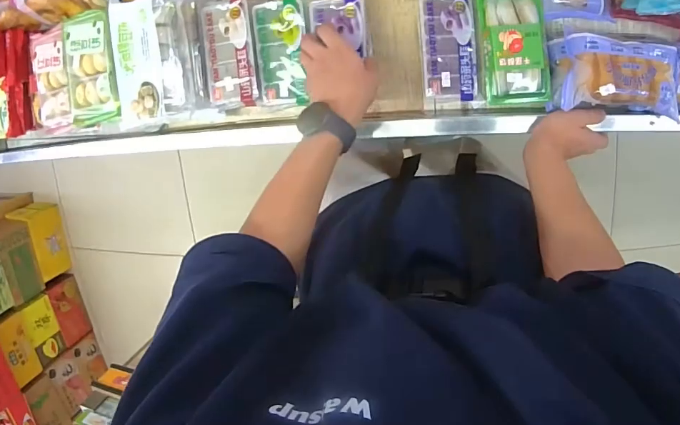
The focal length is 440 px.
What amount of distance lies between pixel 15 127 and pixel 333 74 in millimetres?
675

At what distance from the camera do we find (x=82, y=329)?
2.024 meters

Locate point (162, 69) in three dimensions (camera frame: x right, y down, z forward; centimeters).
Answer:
(-25.9, -20.5, 57.7)

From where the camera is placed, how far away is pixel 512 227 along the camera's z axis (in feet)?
1.539

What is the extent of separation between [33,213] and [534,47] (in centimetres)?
213.2

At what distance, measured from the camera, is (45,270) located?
69.37 inches

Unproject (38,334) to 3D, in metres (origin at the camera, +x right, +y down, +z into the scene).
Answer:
(-1.441, 0.626, 1.690)

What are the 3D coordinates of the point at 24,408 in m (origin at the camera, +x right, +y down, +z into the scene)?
(-1.368, 0.903, 1.410)

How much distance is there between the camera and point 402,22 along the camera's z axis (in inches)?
23.70

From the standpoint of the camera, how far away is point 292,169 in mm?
454

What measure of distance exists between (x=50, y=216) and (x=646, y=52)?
226.2cm

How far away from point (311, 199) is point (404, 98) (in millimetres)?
269

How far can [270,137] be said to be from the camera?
91.3 cm

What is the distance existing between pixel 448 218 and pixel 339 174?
11.74 inches

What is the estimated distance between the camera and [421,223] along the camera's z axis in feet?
1.498

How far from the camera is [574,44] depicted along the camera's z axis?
0.482 metres

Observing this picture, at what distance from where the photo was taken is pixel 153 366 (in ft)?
0.937

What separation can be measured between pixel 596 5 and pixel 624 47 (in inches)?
3.23
